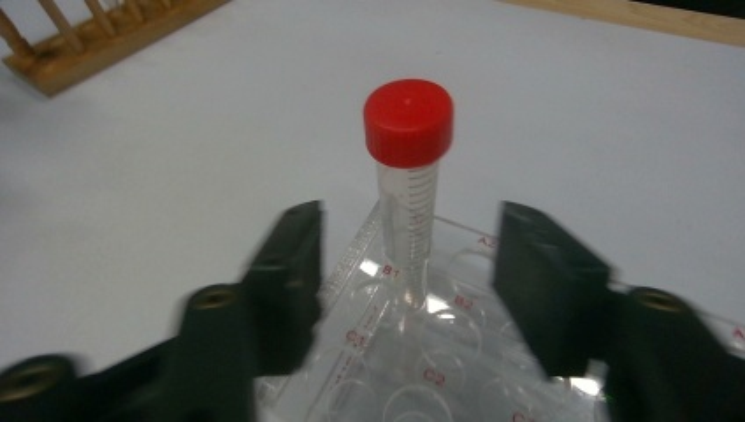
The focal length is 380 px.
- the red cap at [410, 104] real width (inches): 0.8
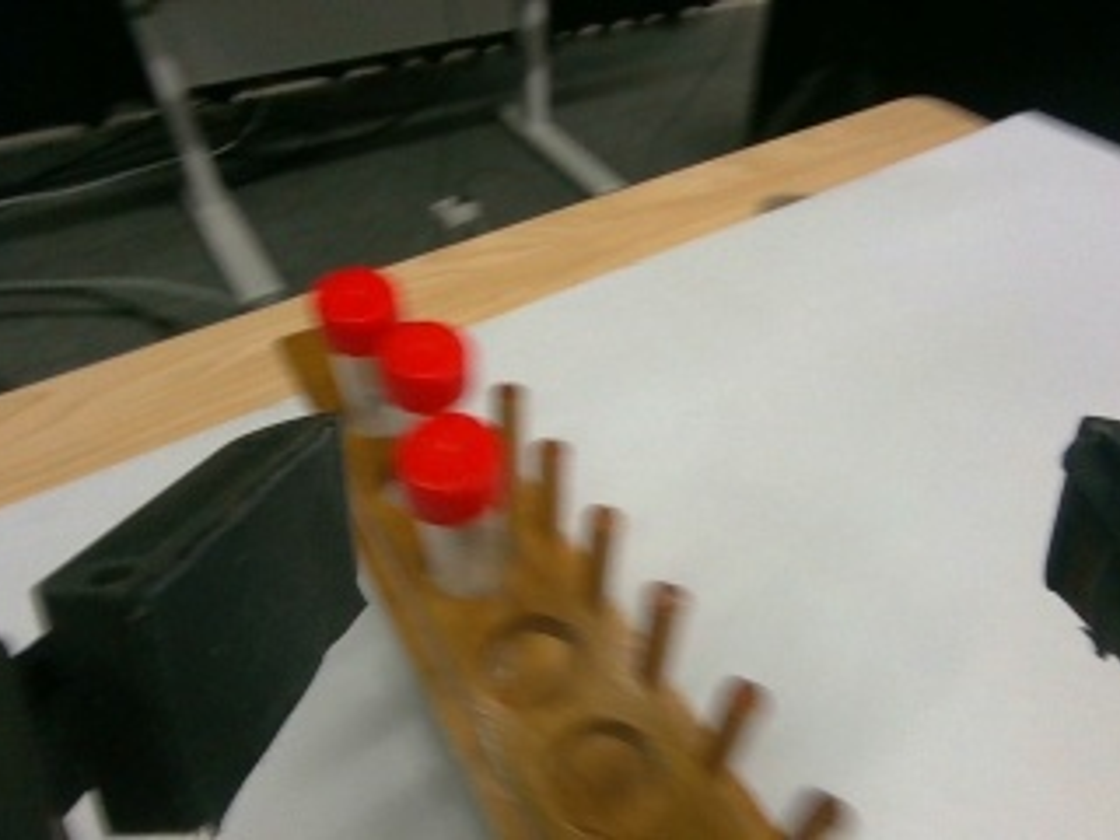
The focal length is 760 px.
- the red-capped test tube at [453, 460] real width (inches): 0.7
